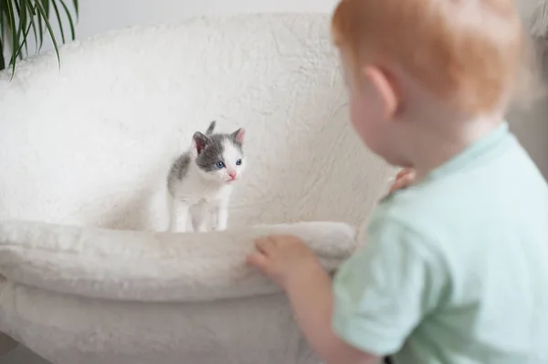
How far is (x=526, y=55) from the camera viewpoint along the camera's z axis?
59 cm

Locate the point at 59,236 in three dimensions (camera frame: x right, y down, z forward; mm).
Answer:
(-200, 51, 615)

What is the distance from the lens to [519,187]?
558 millimetres

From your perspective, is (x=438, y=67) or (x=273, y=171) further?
(x=273, y=171)

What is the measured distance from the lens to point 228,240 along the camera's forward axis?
61cm

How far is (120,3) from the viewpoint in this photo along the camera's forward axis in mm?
1290

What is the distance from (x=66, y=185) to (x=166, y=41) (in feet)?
1.01

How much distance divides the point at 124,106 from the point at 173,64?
0.11 m

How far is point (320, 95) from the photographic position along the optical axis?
1.11 meters

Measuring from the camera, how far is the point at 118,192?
104 cm

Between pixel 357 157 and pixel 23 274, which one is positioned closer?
pixel 23 274

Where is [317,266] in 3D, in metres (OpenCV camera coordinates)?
(0.04, 0.08, 0.60)

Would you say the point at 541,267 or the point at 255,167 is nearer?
the point at 541,267

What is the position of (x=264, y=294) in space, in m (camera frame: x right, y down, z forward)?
(-0.01, 0.11, 0.62)

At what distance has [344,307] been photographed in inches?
20.6

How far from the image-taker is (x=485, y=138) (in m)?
0.55

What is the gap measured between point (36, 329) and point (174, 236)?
18 centimetres

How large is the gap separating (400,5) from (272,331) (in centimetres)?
32

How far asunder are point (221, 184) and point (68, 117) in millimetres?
250

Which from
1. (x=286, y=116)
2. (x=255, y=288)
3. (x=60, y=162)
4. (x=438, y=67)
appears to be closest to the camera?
(x=438, y=67)

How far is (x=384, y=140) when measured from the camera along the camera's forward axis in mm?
559

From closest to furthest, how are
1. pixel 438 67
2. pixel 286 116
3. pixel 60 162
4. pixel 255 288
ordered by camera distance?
pixel 438 67, pixel 255 288, pixel 60 162, pixel 286 116

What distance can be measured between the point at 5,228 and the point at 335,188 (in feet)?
1.84
